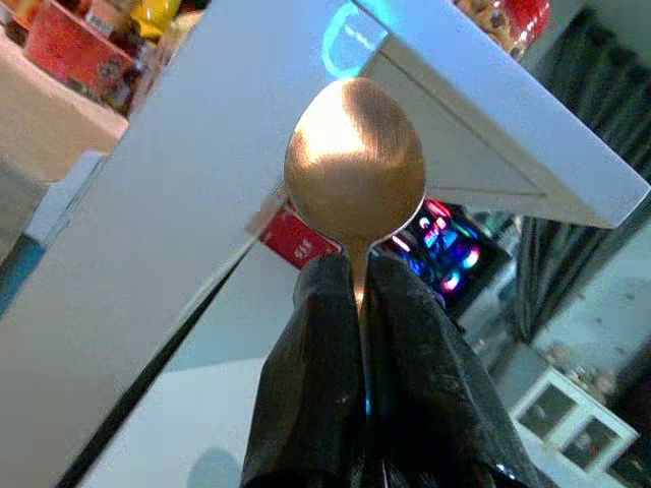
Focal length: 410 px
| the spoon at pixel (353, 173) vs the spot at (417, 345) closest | The spot at (417, 345). |
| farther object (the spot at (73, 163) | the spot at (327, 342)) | The spot at (73, 163). |
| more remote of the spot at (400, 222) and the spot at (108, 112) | The spot at (108, 112). |
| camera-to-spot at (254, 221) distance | 10 in. |
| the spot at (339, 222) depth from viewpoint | 4 in. |
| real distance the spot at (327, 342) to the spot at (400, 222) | 2 in. |
